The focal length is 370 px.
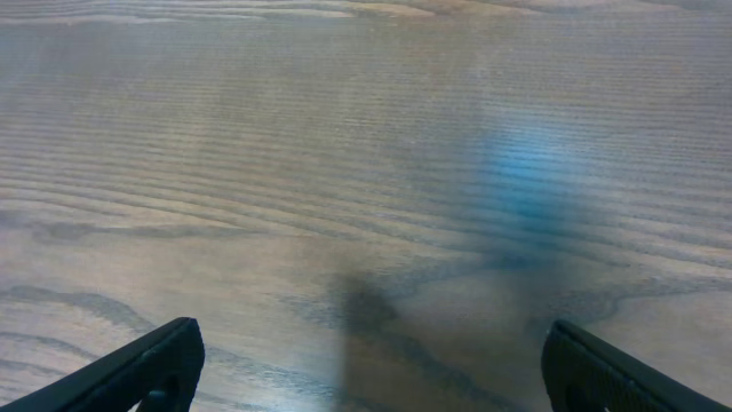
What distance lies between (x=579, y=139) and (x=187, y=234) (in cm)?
23.6

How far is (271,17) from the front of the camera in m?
0.301

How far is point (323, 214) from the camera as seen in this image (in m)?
0.215

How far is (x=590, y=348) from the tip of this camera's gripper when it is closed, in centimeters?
5.1

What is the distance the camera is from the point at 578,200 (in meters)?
0.194

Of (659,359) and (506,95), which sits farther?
(506,95)

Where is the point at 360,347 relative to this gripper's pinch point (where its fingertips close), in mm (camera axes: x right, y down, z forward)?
(-3, 34, 85)

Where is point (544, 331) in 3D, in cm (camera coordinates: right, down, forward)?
(8.1, 5.7, 17.0)

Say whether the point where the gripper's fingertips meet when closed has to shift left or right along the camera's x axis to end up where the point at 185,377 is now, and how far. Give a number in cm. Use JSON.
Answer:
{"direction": "left", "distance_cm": 4.3}

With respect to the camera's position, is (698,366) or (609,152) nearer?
(698,366)

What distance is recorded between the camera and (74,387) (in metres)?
0.060

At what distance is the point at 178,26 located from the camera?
0.316m

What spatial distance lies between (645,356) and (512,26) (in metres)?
0.213

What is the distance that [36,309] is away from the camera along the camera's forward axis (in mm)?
217

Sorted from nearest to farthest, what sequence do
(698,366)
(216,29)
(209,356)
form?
1. (698,366)
2. (209,356)
3. (216,29)

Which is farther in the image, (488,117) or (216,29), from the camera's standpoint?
(216,29)

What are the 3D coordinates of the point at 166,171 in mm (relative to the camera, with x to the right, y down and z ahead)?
(-136, -24, 248)

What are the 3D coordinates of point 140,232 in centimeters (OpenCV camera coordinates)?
(-14.2, 1.6, 23.0)

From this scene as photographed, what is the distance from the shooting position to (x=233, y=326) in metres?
0.194

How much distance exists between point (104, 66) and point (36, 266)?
17.3 cm

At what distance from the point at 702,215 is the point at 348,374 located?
190 mm

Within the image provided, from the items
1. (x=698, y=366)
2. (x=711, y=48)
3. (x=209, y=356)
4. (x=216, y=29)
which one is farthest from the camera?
(x=216, y=29)

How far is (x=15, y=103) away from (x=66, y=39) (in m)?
0.075

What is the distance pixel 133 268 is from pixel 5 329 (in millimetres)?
80

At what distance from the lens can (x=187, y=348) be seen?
0.295 ft

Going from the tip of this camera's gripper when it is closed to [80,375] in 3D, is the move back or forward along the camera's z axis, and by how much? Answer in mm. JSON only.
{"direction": "back", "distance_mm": 31}

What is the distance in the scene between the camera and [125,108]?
0.926 feet
